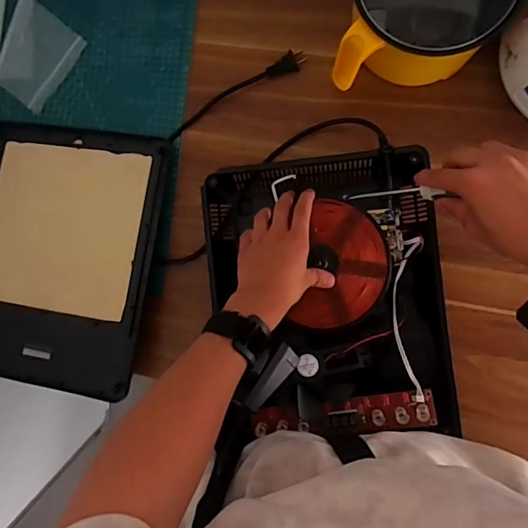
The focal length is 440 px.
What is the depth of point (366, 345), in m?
0.515
